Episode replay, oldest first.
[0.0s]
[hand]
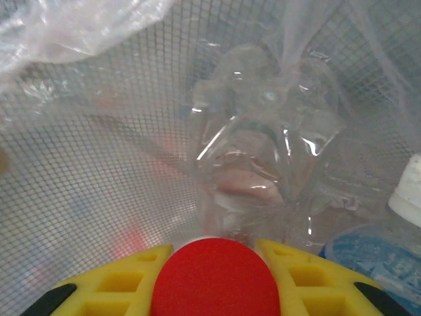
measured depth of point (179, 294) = 5.9 cm.
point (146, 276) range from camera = 6.8 cm.
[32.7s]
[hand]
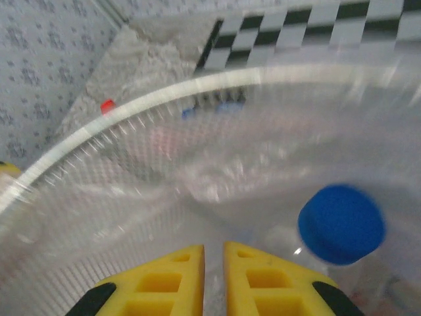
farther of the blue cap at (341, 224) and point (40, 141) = Point (40, 141).
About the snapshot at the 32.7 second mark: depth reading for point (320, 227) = 10.5 cm.
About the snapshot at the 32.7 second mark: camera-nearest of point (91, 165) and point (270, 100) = Point (270, 100).
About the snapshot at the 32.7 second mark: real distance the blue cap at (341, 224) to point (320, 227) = 0.8 cm.
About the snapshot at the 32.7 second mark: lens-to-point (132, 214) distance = 13.9 cm.
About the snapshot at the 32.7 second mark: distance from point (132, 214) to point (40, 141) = 68.3 cm.
